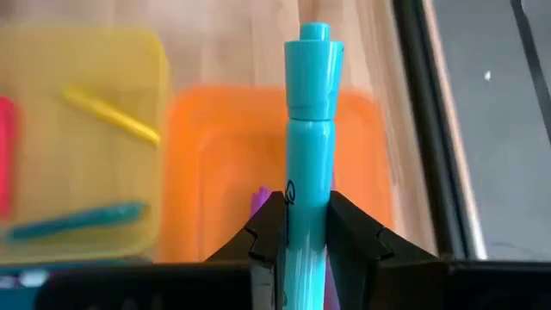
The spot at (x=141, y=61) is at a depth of 9.0 inches.
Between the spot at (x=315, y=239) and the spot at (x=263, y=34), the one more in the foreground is the spot at (x=315, y=239).
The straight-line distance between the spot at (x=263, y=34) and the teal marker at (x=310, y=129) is 7.7 inches.
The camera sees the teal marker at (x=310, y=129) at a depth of 3.3 inches.
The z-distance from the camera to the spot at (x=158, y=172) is 8.3 inches.
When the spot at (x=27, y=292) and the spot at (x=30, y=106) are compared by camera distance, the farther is the spot at (x=30, y=106).
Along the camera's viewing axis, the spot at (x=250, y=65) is 9.5 inches out.
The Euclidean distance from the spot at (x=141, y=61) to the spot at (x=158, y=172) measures 3.7 inches.
